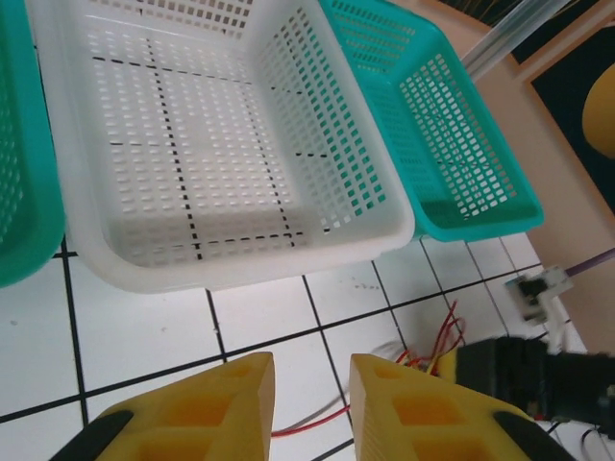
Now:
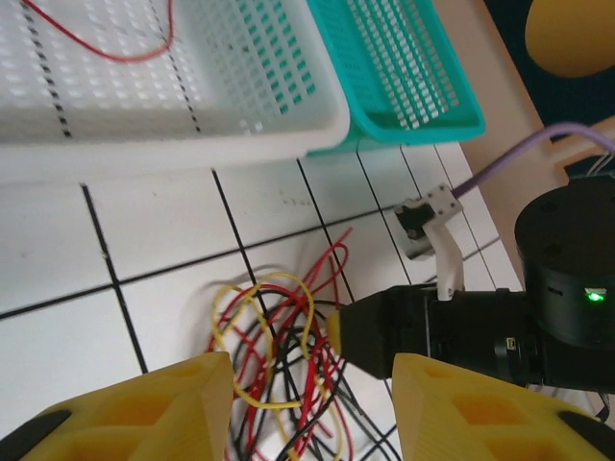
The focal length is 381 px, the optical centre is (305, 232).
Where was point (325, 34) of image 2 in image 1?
[393, 153]
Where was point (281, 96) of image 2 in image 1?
[356, 201]
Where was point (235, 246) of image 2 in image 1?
[315, 325]
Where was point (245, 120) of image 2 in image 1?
[325, 219]
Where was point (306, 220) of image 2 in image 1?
[374, 303]
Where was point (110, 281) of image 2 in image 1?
[220, 354]
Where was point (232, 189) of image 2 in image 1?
[313, 276]
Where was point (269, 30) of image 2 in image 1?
[347, 150]
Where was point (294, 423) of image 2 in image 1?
out of view
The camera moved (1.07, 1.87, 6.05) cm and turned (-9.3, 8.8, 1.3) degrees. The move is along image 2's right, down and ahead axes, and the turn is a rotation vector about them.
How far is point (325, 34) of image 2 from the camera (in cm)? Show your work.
Match in image 1: (393, 153)
Lens distortion: small
With the camera's turn undone = (393, 153) rotated by (9.3, -8.8, -1.3) degrees = (333, 87)
Disparity in y = 87 - 34 = 53 px
Pixels from centre = 87 - 232 = -145 px
Depth = (focal length * move down - pixels from centre * move ahead) / disparity = (381 * 1.87 - (-145) * 6.05) / 53 = (712.47 - (-877.25)) / 53 = 1589.72 / 53 = 30.0 cm
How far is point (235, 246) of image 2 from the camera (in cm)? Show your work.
Match in image 1: (315, 325)
Lens distortion: small
With the camera's turn undone = (315, 325) rotated by (9.3, -8.8, -1.3) degrees = (258, 262)
Disparity in x = 258 - 235 = 23 px
Pixels from centre = 258 - 305 = -47 px
Depth = (focal length * move right - pixels from centre * move ahead) / disparity = (381 * 1.07 - (-47) * 6.05) / 23 = (407.67 - (-284.35)) / 23 = 692.02 / 23 = 30.1 cm
